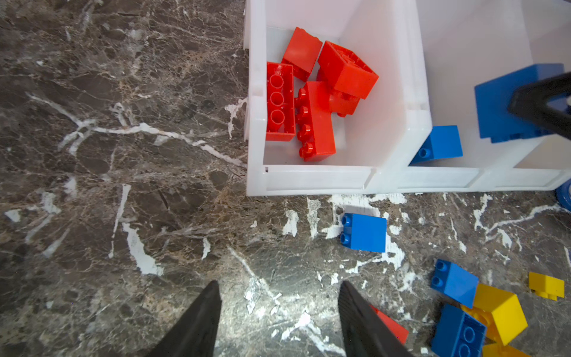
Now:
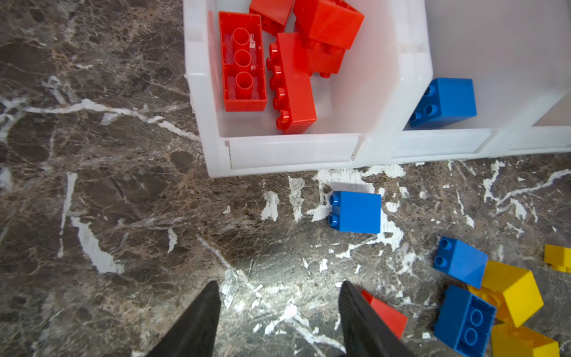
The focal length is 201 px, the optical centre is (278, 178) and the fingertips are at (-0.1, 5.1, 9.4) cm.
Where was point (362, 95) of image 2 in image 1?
[374, 136]
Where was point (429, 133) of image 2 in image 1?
[428, 169]
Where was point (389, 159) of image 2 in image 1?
[395, 189]
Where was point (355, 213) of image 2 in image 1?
[364, 234]
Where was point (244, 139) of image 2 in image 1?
[280, 166]
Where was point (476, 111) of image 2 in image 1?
[462, 153]
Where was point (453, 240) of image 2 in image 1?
[448, 263]
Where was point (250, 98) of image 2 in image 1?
[280, 131]
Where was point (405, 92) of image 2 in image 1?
[410, 138]
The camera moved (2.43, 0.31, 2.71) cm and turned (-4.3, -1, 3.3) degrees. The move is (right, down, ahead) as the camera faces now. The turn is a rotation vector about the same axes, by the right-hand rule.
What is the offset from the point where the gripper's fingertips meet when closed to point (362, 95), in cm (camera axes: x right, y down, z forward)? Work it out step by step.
In image 1: (374, 136)
Lens distortion: small, but non-square pixels can throw off triangulation
Estimated depth ≈ 14.2 cm
Right of the camera ≈ 5.9 cm
Down from the camera ≈ -5.4 cm
Offset = (right, down, depth) - fingertips = (5.9, -5.4, 14.2) - (-0.1, 5.1, 9.4) = (6.0, -10.5, 4.8) cm
Between the fingers? no
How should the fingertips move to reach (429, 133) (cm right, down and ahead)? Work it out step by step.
In image 1: (428, 169)
Lens distortion: small, but non-square pixels can throw off triangulation
Estimated depth ≈ 15.3 cm
Right of the camera ≈ 11.6 cm
Down from the camera ≈ -3.2 cm
Offset = (right, down, depth) - fingertips = (11.6, -3.2, 15.3) - (-0.1, 5.1, 9.4) = (11.7, -8.3, 5.9) cm
Between the fingers? no
